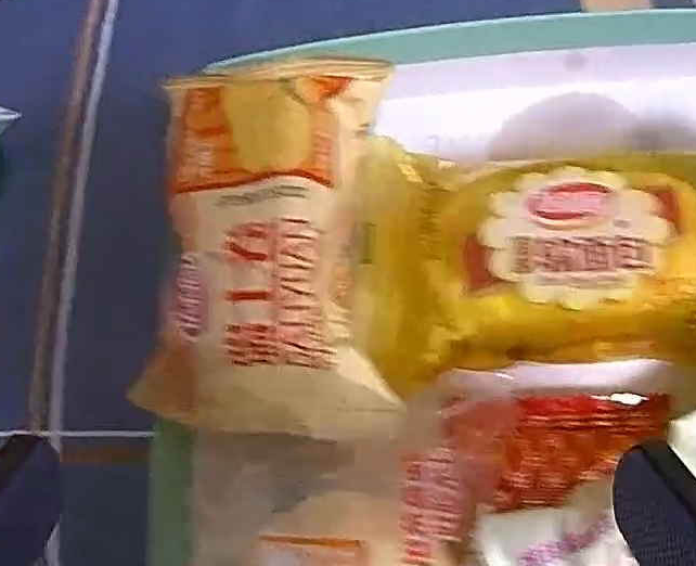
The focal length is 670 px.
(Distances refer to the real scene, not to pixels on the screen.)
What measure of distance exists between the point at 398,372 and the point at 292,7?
0.521 feet

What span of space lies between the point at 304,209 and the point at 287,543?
7.3 cm

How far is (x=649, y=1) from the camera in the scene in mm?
208

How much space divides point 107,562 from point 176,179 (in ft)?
0.392

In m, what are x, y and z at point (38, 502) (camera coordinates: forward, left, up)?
(0.091, 0.047, -0.034)

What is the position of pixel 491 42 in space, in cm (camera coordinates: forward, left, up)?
(18.8, -4.4, 7.2)

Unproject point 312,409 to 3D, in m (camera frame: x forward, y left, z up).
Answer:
(0.148, 0.008, -0.028)

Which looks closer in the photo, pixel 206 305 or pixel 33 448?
pixel 33 448

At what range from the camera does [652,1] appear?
208mm

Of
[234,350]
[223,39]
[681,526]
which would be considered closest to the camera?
[681,526]

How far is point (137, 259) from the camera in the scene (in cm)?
21.8

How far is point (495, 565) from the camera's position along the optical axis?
0.130 m

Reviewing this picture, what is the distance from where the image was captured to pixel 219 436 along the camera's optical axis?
0.161 meters

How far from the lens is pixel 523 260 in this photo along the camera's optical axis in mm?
140

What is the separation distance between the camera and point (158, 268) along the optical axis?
214 millimetres

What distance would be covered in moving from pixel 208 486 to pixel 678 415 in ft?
0.396

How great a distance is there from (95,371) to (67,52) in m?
0.146

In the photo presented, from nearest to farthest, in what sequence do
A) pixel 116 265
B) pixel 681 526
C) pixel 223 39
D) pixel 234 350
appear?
pixel 681 526 < pixel 234 350 < pixel 116 265 < pixel 223 39

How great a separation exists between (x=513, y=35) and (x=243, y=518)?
0.152 metres

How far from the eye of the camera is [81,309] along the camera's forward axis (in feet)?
0.709

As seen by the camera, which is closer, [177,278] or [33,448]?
[33,448]

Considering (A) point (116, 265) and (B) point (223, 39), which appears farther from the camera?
(B) point (223, 39)

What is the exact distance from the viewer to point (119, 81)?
0.247 m
